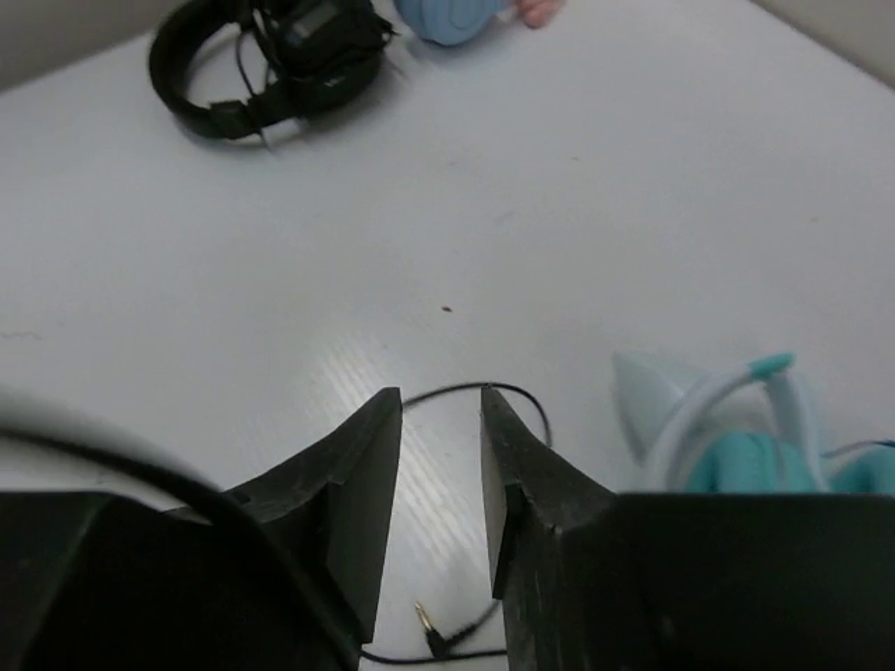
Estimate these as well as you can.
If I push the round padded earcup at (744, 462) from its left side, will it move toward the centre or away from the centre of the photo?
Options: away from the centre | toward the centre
away from the centre
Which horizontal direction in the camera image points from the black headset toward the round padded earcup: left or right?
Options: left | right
right
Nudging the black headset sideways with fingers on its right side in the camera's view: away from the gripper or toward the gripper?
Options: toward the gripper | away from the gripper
away from the gripper
